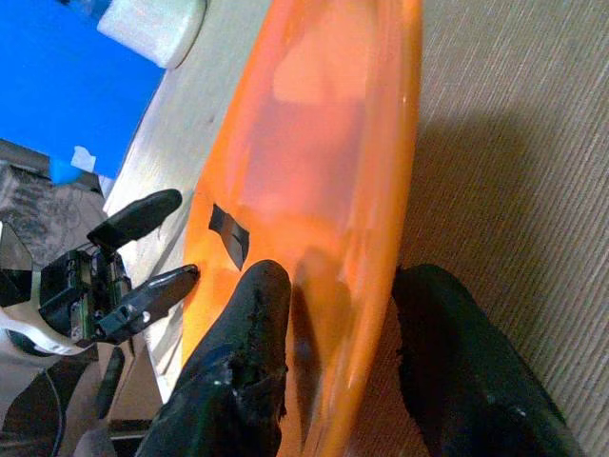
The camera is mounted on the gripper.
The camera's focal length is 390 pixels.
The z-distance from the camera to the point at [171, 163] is 42 centimeters.
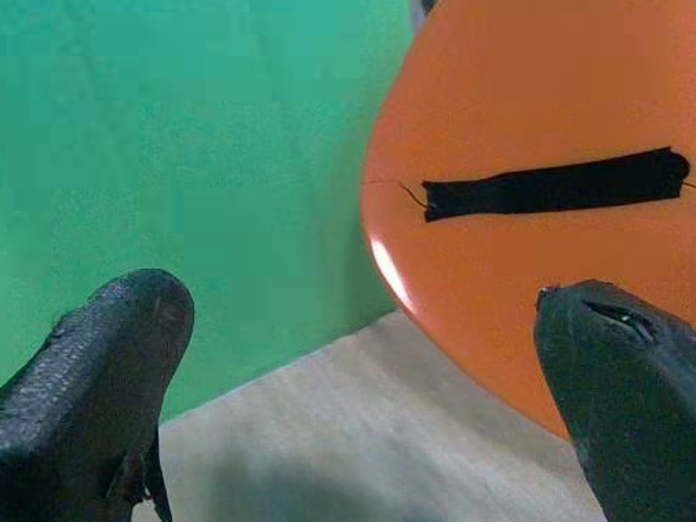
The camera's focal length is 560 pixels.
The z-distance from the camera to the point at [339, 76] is 31 centimeters.
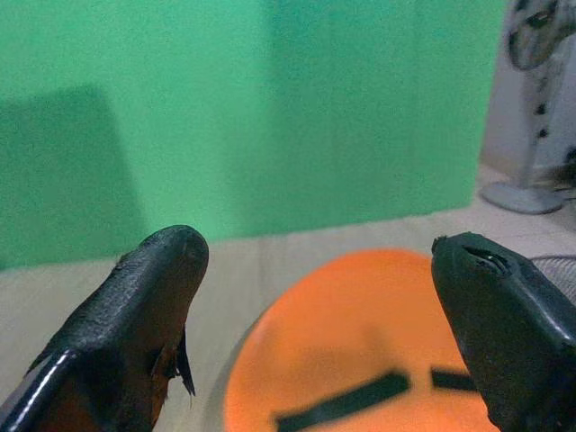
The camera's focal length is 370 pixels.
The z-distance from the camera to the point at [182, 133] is 38 centimeters.
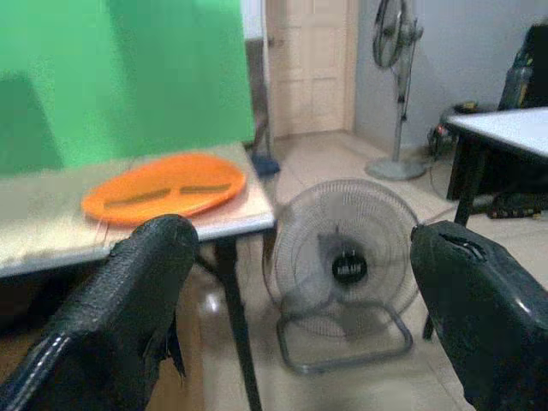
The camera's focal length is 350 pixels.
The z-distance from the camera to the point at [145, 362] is 7 centimeters.
